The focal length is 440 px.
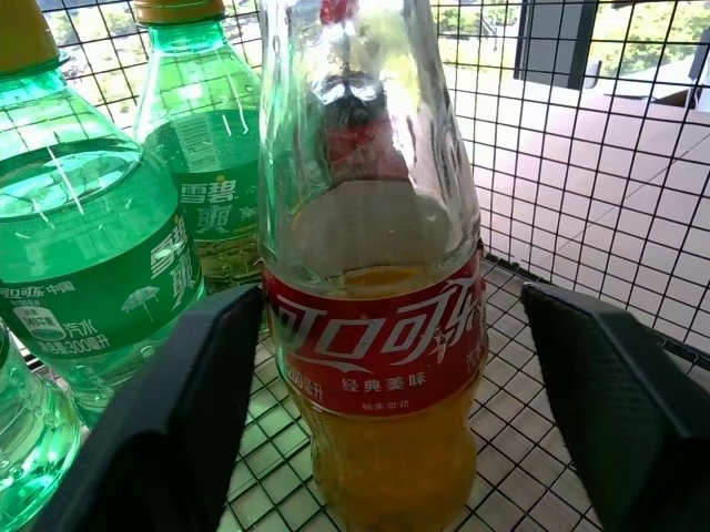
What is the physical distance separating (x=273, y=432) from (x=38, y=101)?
5.65 inches

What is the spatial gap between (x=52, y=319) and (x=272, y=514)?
10.2 centimetres

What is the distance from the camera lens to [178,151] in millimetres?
159

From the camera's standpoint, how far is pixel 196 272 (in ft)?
0.504

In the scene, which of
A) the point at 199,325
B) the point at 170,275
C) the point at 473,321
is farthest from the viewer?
the point at 170,275

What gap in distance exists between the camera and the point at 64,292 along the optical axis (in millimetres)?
116

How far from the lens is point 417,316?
93 mm

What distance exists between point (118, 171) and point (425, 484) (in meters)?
0.127

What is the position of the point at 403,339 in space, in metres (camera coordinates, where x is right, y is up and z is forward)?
(0.010, -0.015, 0.094)

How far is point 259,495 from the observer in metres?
0.165

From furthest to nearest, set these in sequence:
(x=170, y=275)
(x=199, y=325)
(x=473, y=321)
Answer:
(x=170, y=275)
(x=473, y=321)
(x=199, y=325)

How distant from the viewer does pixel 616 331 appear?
70mm

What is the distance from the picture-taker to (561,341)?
8.4 cm

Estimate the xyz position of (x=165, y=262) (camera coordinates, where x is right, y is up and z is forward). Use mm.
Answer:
(-57, 2, 133)

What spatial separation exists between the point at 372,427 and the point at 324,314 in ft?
0.114

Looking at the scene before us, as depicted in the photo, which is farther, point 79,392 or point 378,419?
point 79,392

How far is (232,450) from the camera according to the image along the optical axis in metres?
0.080

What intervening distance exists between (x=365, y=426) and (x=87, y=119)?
0.109 m

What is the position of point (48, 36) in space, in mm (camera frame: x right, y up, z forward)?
(-75, 57, 107)

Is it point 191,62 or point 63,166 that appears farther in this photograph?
point 191,62

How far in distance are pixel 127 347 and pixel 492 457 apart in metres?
0.138

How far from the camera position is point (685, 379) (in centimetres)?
6.2
